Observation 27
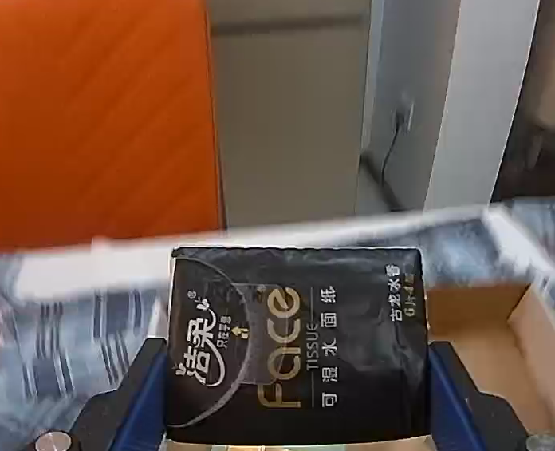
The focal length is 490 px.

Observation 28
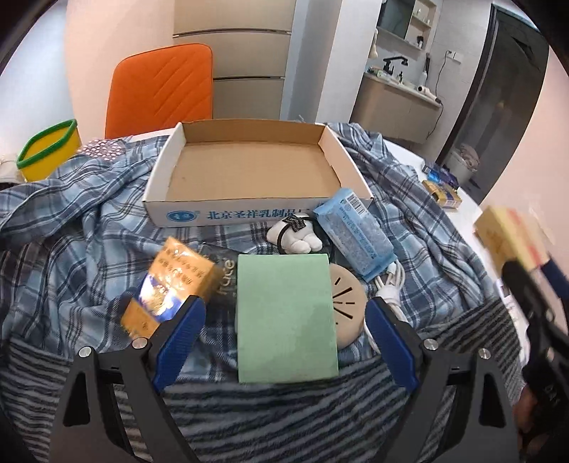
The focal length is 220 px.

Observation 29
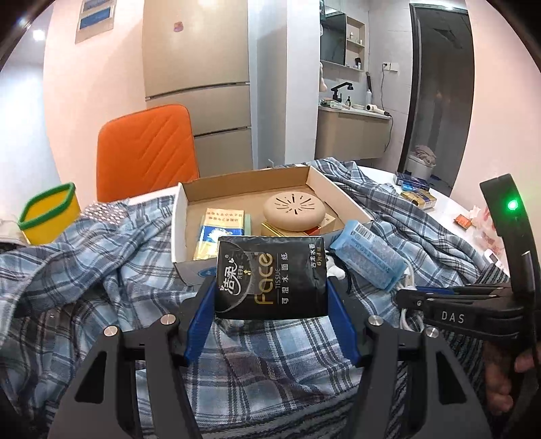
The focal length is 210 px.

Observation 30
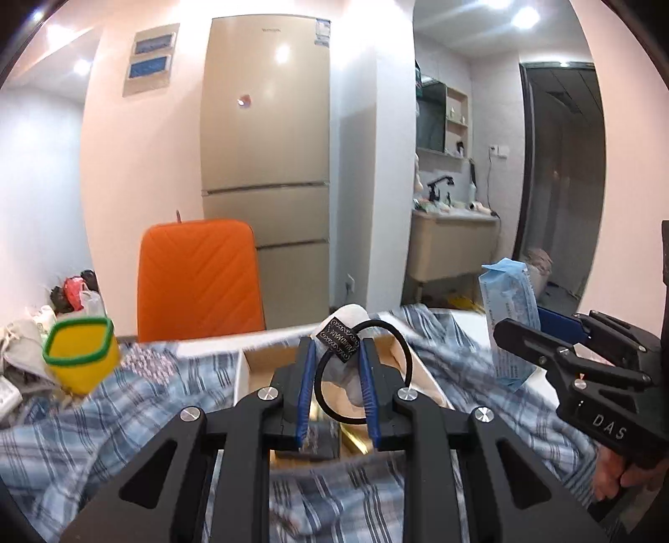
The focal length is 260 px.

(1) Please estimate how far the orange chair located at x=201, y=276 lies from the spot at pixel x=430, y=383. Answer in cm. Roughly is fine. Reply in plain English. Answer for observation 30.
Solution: The direct distance between the orange chair located at x=201, y=276 and the spot at pixel x=430, y=383 works out to 54 cm.
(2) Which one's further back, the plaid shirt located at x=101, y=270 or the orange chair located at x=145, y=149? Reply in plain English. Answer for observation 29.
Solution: For the plaid shirt located at x=101, y=270 versus the orange chair located at x=145, y=149, the deeper object is the orange chair.
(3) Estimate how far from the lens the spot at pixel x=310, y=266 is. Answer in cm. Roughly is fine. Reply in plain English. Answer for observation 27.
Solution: The camera is separated from the spot at pixel x=310, y=266 by 12 cm.
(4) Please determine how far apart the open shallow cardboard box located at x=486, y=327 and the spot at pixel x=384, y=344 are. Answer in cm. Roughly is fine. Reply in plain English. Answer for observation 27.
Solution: distance from the open shallow cardboard box located at x=486, y=327 to the spot at pixel x=384, y=344 is roughly 23 cm
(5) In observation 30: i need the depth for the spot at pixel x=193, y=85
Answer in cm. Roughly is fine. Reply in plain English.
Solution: The spot at pixel x=193, y=85 has a depth from the camera of 97 cm.
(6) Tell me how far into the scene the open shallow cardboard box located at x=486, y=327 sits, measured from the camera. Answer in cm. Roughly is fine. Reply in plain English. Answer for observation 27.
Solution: The camera sees the open shallow cardboard box located at x=486, y=327 at a depth of 30 cm.
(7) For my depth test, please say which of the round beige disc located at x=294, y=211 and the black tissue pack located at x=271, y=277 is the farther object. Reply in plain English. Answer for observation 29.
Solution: Of the pair the round beige disc located at x=294, y=211 and the black tissue pack located at x=271, y=277, the one farther out is the round beige disc.
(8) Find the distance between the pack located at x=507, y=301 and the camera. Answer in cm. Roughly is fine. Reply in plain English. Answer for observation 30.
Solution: Relative to the camera, the pack located at x=507, y=301 sits at a depth of 13 cm.
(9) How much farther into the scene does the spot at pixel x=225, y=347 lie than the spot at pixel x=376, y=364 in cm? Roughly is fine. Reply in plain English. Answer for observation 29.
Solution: The difference in camera distance, the spot at pixel x=225, y=347 minus the spot at pixel x=376, y=364, is 8 cm.
